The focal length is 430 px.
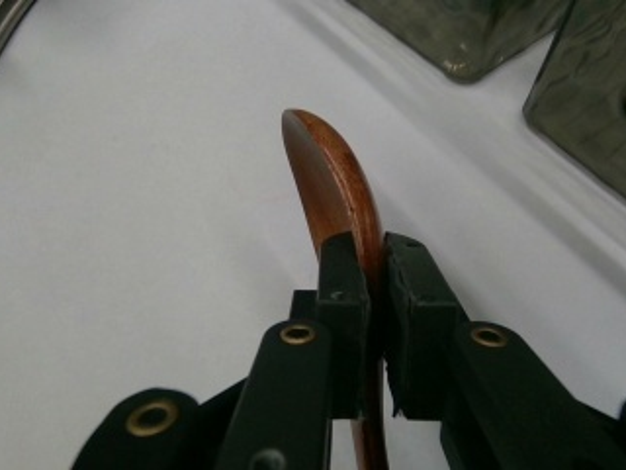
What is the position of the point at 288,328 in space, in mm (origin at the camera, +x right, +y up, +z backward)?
(-4, -15, -71)

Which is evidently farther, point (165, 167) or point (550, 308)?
point (165, 167)

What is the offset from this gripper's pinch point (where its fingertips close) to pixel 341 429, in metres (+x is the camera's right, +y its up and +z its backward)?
(-0.004, -0.048, -0.007)

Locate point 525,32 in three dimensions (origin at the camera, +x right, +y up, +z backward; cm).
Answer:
(9.6, 9.2, -18.8)

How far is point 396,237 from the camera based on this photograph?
9.8cm

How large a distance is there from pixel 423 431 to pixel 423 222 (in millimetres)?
75

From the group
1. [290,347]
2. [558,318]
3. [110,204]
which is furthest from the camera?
[110,204]

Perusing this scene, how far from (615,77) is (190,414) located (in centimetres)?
15.8

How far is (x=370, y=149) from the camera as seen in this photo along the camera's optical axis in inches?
7.26

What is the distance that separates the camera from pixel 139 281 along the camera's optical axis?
16.9cm

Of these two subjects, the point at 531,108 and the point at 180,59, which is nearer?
the point at 531,108

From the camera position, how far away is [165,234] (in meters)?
0.178

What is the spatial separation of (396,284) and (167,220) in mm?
127

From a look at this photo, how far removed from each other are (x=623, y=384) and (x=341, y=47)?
0.612 feet

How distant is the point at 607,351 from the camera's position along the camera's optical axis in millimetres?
133

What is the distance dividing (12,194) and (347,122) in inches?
6.24

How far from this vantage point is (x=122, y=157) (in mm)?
202

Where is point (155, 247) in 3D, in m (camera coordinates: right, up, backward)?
(-0.064, -0.005, -0.175)

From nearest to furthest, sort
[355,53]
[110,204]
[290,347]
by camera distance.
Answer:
[290,347] → [110,204] → [355,53]

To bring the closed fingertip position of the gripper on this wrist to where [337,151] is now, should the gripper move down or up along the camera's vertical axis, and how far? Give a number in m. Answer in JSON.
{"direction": "up", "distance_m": 0.028}

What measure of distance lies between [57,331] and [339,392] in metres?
0.136

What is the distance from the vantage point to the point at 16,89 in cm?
23.7

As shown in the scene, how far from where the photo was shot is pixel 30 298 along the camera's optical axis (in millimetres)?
172

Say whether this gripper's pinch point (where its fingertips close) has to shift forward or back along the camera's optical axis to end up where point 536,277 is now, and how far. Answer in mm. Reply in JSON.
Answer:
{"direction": "forward", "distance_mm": 36}

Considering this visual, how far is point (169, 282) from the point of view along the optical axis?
0.547 ft

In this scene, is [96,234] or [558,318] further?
[96,234]

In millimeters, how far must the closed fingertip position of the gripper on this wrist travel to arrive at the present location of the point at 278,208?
71
